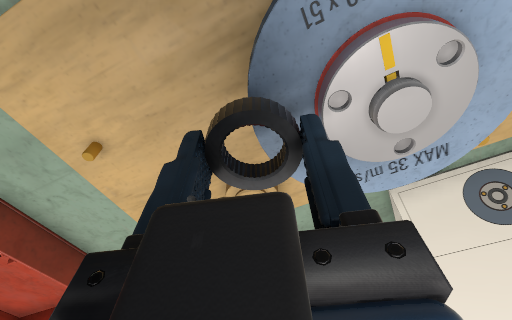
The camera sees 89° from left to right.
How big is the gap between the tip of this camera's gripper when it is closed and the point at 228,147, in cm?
15.4

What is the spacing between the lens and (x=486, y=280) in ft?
0.982

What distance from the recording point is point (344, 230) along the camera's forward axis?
0.233 ft

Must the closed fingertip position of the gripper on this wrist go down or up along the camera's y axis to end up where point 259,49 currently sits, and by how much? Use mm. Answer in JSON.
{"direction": "up", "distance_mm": 60}

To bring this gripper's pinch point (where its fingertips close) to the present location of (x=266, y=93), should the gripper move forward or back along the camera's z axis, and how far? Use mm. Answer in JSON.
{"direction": "forward", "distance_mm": 28}

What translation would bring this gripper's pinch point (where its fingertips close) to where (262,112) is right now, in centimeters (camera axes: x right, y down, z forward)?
(0.5, -1.3, -2.6)

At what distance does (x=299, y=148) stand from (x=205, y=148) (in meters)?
0.052

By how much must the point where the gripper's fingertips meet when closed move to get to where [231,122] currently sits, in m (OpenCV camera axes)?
(-0.011, -0.009, -0.023)

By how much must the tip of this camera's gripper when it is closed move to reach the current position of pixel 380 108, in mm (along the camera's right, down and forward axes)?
(80, -22, 8)

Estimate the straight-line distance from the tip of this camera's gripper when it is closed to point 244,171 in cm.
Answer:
1.9

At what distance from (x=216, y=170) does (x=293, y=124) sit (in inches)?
2.05

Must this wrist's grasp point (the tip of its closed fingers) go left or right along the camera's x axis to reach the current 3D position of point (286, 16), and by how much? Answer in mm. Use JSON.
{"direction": "right", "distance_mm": 20}

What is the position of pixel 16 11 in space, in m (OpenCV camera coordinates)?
(-0.201, -0.125, 0.220)

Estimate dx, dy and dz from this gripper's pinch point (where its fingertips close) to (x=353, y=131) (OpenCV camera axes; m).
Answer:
(0.071, -0.010, 0.031)

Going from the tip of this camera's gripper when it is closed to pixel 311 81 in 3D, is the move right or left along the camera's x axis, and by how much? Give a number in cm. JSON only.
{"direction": "right", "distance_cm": 4.0}

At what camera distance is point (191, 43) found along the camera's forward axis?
9.37 inches

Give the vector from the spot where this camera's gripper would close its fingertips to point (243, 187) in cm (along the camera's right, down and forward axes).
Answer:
(-0.6, 2.8, 0.5)

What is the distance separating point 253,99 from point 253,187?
0.178 feet

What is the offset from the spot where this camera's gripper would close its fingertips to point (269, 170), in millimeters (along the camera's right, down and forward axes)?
(10, 17, 3)

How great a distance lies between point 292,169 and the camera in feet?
0.506
